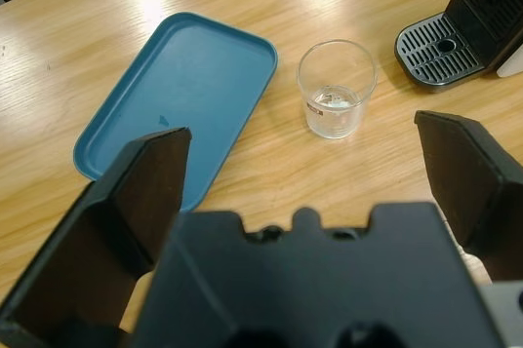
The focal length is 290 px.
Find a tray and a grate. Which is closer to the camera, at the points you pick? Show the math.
Tray: pixel (200, 74), depth ≈ 36.3 cm
Grate: pixel (432, 52), depth ≈ 32.3 cm
Depths: 32.3 < 36.3
Closer to the camera: grate
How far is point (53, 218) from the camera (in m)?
0.320
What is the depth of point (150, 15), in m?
0.402
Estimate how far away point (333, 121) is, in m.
0.281
